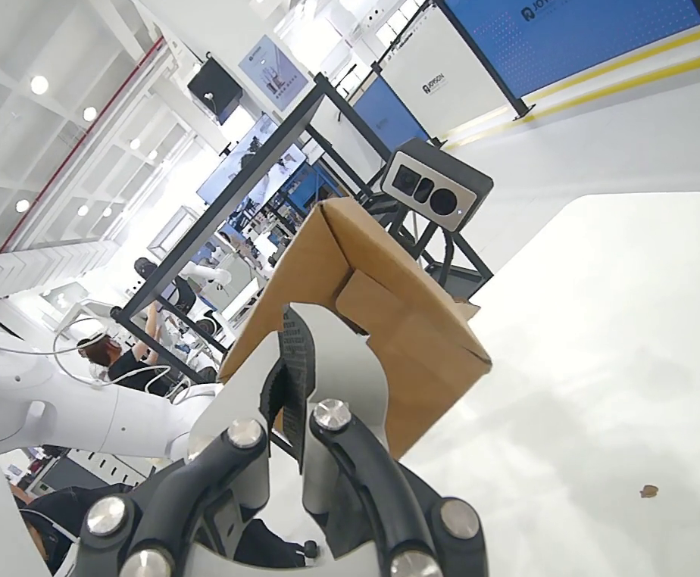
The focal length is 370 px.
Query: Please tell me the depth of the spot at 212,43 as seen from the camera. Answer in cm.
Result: Around 360 centimeters.
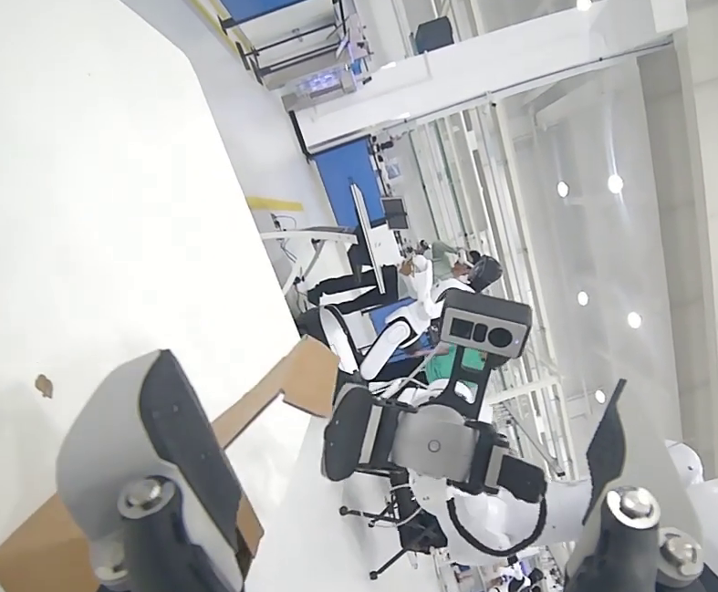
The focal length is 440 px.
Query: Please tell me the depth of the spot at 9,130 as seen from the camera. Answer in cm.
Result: Around 31 centimeters.
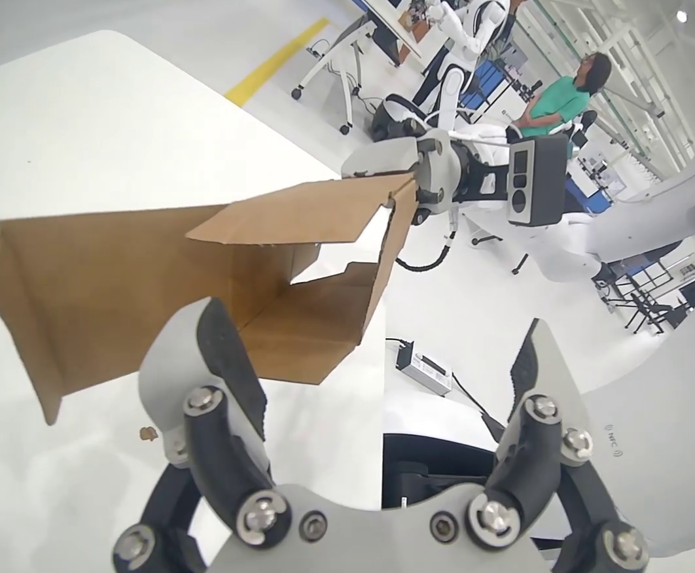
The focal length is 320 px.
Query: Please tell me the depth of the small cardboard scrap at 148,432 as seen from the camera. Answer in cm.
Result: Around 26 centimeters.
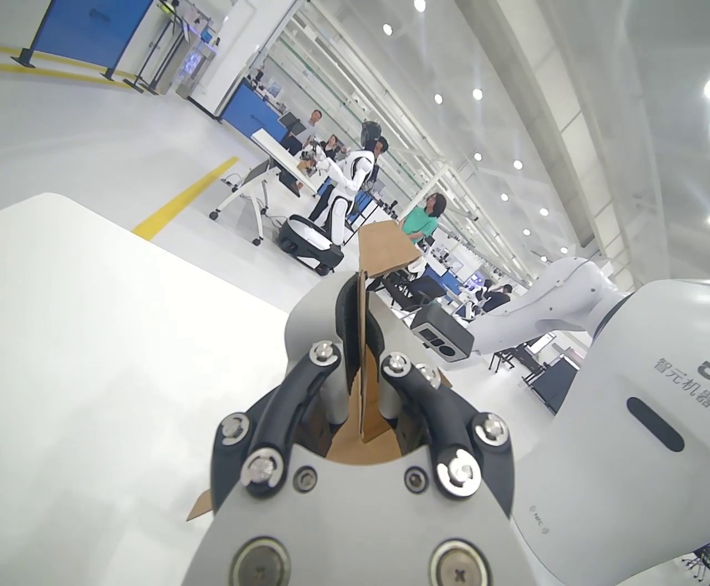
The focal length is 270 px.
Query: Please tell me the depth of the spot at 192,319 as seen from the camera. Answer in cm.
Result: Around 45 centimeters.
